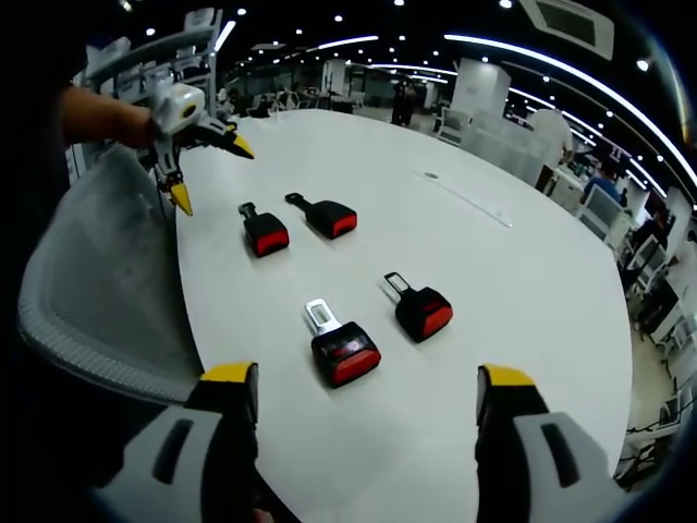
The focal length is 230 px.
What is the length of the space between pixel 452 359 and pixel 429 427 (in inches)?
3.07

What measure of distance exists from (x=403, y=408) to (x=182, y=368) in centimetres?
21.1

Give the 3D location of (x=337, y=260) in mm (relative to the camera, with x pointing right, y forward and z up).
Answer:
(-24, 298, 7)

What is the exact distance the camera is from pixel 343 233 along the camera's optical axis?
338 mm

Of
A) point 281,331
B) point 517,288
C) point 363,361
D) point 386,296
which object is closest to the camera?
point 363,361

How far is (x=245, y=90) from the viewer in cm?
365.0

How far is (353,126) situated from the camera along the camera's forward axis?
1.027 metres

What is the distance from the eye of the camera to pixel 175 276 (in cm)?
25.9

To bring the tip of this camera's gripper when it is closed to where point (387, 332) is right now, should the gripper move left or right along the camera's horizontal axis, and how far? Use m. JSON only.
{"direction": "right", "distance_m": 0.029}

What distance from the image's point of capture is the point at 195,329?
19.9cm

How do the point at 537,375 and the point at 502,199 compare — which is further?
the point at 502,199

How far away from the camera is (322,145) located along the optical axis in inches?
27.43

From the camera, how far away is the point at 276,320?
22.5cm

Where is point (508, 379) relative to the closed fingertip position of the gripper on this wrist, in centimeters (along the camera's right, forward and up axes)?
(5.4, -5.9, 1.8)

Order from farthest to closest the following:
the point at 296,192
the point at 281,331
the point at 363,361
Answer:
the point at 296,192, the point at 281,331, the point at 363,361

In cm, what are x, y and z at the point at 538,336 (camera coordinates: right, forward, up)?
(25.4, 23.6, -9.7)

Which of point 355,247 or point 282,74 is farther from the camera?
point 282,74

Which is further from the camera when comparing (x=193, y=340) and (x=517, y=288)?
(x=517, y=288)

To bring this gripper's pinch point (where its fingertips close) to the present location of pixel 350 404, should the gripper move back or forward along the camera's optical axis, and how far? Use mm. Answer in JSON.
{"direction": "forward", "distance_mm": 47}

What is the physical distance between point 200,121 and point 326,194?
271mm

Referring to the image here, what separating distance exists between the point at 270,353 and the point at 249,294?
0.258ft

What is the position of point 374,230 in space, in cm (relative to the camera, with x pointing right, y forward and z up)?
(2.9, 35.7, 5.6)

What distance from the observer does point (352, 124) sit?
1.072 metres

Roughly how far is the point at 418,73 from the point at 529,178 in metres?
5.316

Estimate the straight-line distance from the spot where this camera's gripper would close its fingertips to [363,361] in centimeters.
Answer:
6.1

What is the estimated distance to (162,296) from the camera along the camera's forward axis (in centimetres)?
22.3

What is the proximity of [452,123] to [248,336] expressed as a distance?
332.5 cm
